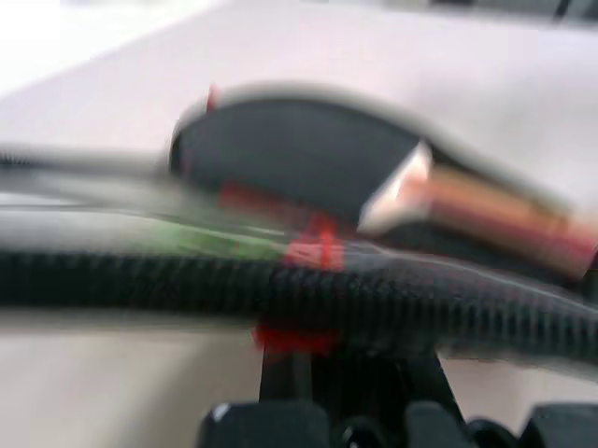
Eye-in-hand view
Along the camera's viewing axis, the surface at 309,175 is 23 cm out.
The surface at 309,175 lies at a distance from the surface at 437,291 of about 16 cm.
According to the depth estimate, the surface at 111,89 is 38 cm from the camera.
